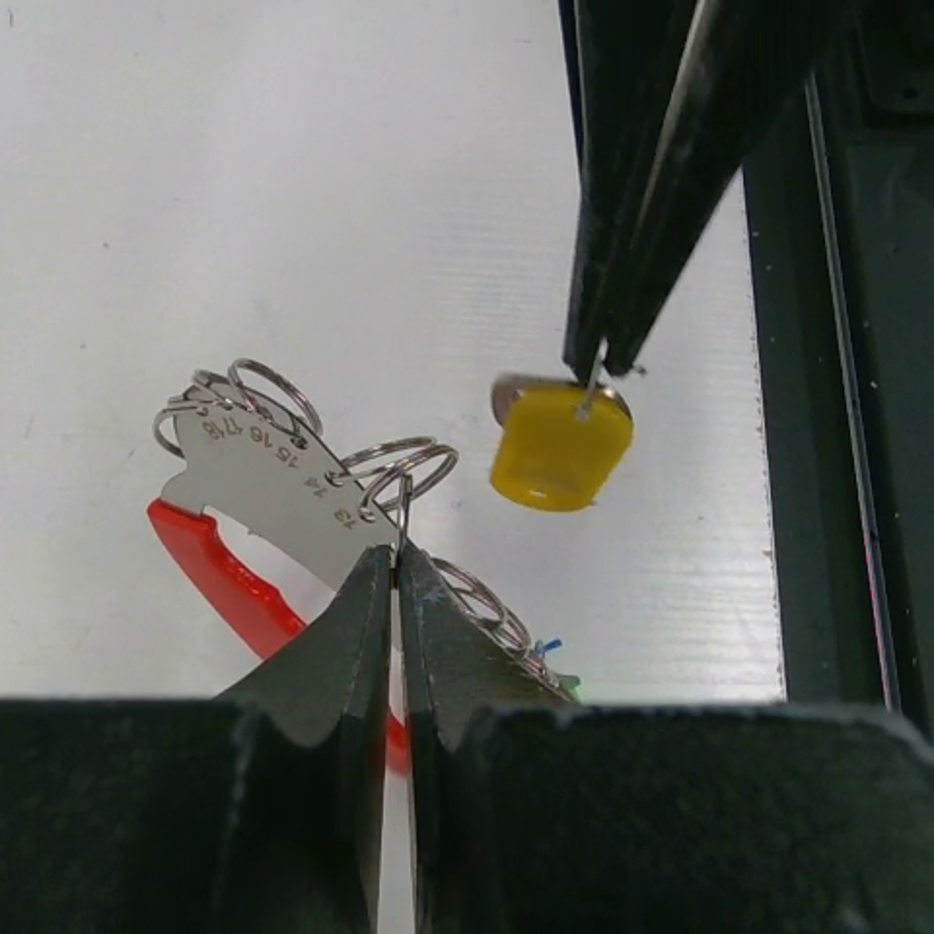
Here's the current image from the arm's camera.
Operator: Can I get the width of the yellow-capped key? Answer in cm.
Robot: 2.3cm.
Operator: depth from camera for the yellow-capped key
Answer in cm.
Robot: 13.8cm.
